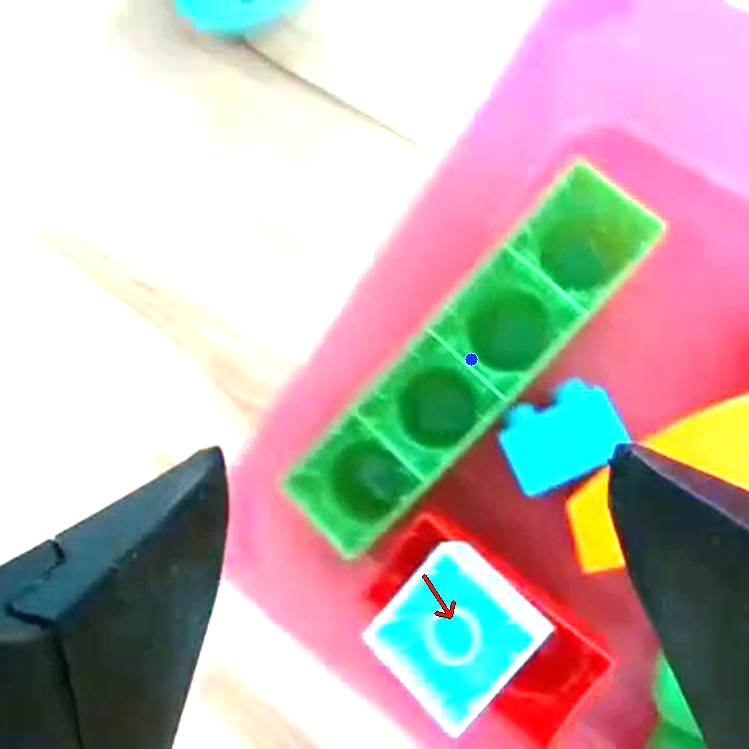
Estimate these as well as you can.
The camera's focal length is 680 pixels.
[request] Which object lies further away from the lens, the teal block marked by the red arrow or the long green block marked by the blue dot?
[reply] That would be the long green block.
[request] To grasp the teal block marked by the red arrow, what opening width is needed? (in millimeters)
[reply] 32 millimeters
